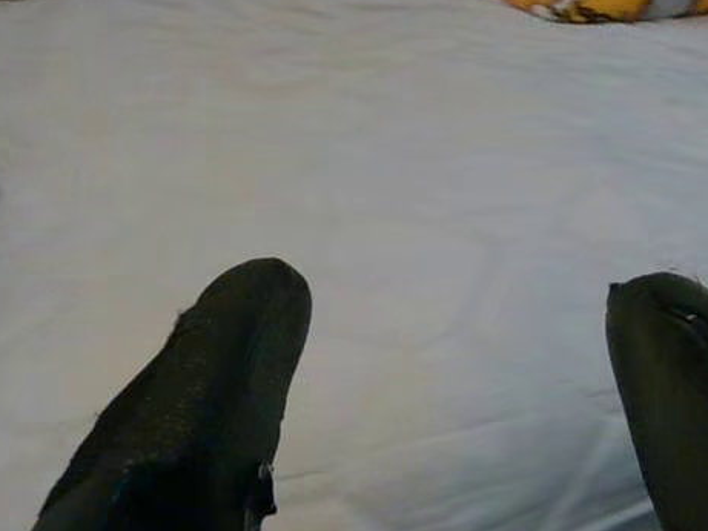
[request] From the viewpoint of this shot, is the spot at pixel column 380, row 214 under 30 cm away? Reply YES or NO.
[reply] NO.
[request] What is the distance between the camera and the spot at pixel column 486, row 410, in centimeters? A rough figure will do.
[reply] 35 cm.
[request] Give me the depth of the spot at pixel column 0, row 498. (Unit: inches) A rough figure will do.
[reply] 13 in.
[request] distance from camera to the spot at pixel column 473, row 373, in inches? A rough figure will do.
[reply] 14 in.
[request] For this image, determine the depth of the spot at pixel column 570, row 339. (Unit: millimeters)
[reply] 370 mm.
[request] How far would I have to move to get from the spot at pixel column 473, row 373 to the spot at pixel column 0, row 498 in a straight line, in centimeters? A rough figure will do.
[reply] 25 cm.
